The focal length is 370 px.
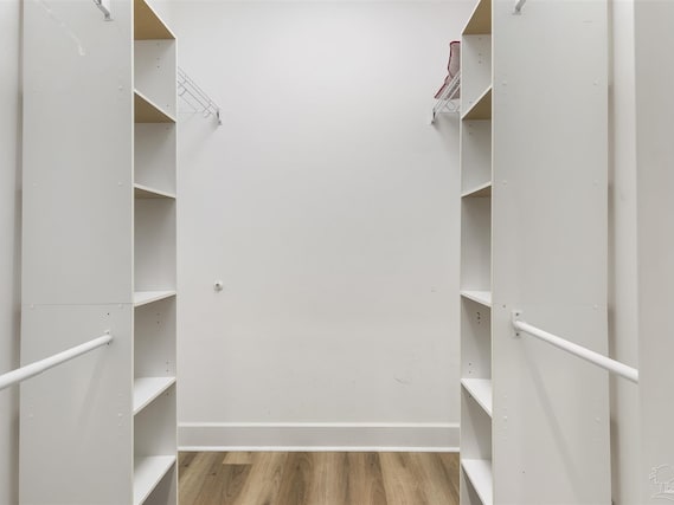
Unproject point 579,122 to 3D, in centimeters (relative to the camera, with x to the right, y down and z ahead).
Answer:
(79, -42, 121)

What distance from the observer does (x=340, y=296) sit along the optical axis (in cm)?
222

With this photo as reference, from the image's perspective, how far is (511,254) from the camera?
122 cm

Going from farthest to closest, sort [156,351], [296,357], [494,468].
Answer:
[296,357] > [156,351] > [494,468]

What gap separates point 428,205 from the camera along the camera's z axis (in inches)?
86.9

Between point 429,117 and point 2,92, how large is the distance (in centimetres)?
192

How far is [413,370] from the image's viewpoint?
2.20 meters

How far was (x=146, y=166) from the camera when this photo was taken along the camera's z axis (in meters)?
1.65

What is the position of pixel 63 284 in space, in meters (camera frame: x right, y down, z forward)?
(-0.92, 0.11, 1.25)

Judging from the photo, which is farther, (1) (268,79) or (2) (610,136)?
(1) (268,79)

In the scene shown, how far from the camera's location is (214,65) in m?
2.22

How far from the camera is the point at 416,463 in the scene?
2.03m

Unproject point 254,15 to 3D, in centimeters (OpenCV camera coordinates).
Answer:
(-50, -141, 222)

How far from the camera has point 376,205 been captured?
2209mm

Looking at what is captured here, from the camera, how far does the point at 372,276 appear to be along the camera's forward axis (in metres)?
2.22

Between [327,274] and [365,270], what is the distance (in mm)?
227

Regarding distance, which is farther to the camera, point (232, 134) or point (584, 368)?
point (232, 134)

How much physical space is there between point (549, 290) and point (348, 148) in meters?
1.39

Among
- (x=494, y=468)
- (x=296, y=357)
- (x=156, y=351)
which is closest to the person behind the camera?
(x=494, y=468)

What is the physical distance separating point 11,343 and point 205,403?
118 cm

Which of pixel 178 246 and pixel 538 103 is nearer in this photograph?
pixel 538 103

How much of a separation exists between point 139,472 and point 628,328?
72.6 inches

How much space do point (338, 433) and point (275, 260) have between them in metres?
1.07
